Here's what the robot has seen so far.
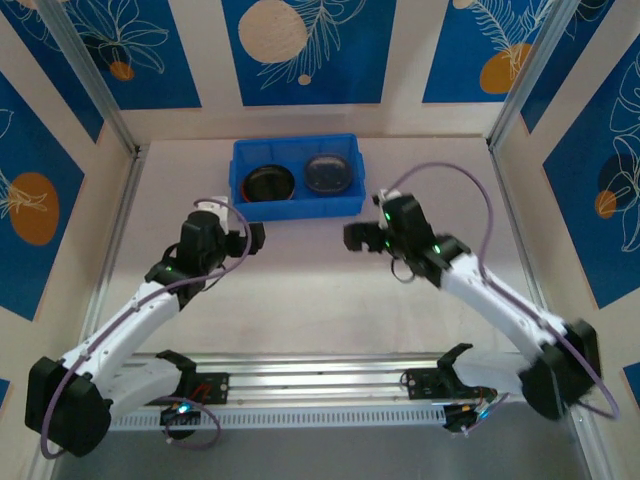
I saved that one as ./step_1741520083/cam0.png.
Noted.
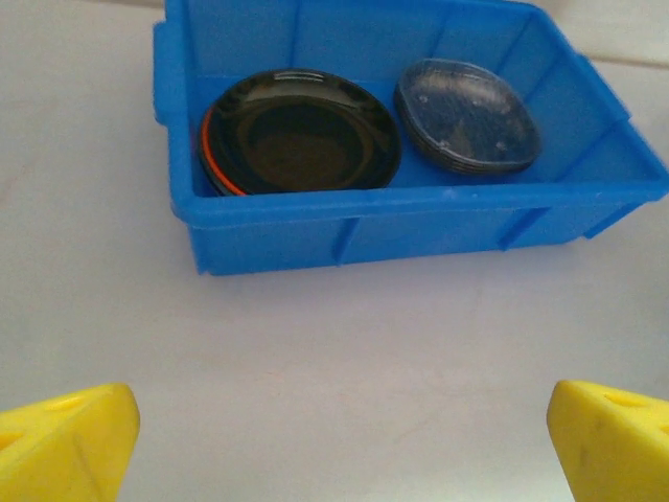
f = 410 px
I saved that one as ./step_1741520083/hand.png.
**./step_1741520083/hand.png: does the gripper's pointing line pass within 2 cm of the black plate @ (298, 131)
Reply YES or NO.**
NO

